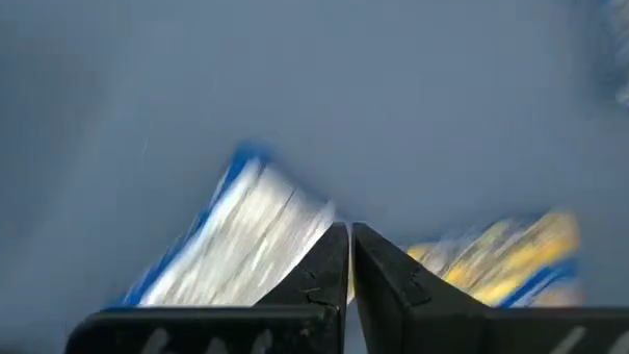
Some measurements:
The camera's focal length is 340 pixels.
The depth at the silver-blue packet near (243,237) is 7.5in.
Relative to the camera, the spot at pixel (284,229) sits at a depth of 7.6in.
From the camera's viewpoint, the farther of the spot at pixel (486,58) and the spot at pixel (83,146) is the spot at pixel (486,58).
